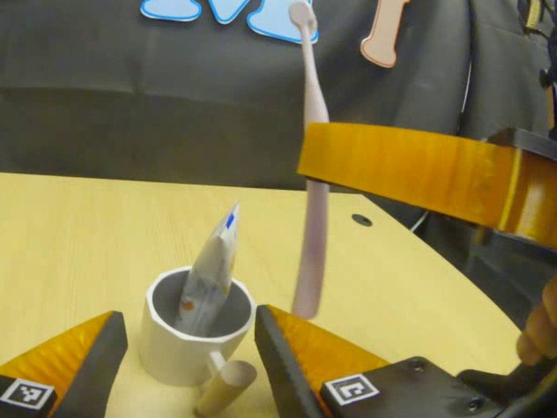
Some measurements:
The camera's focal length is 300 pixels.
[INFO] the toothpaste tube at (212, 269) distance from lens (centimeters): 18.3
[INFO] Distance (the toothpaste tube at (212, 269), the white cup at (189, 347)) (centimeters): 7.0
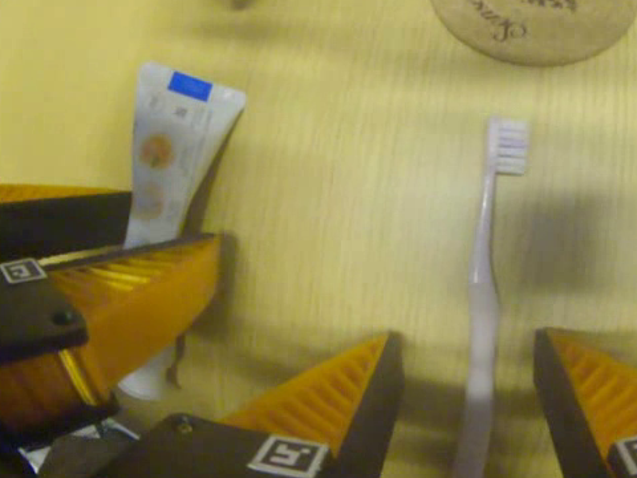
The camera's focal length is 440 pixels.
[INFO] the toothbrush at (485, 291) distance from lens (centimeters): 15.1
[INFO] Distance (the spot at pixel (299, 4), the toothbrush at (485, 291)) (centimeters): 17.1
